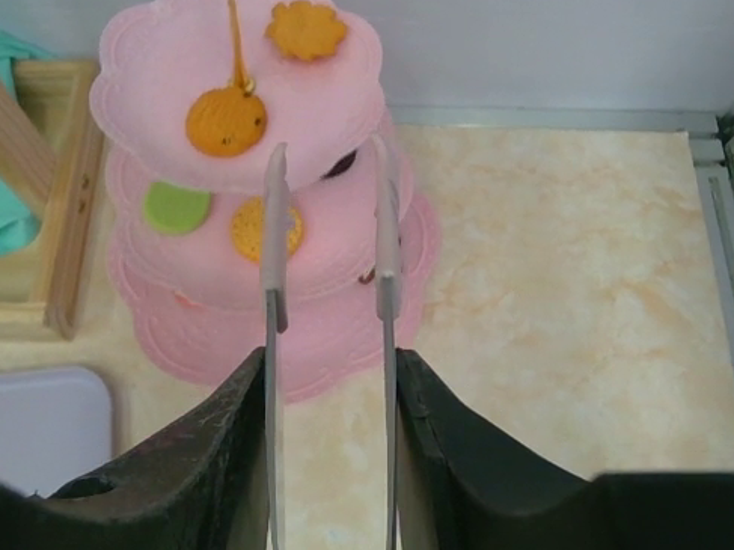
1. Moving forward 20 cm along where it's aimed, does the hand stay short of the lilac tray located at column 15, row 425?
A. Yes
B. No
B. No
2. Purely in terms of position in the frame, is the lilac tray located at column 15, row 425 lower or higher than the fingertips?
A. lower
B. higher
A. lower
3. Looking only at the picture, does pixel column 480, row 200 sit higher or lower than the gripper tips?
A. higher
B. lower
A. higher
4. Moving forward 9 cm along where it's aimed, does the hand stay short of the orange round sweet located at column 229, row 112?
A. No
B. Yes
B. Yes
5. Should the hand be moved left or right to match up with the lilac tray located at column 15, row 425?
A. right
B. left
B. left
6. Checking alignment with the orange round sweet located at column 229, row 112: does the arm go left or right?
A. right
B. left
B. left
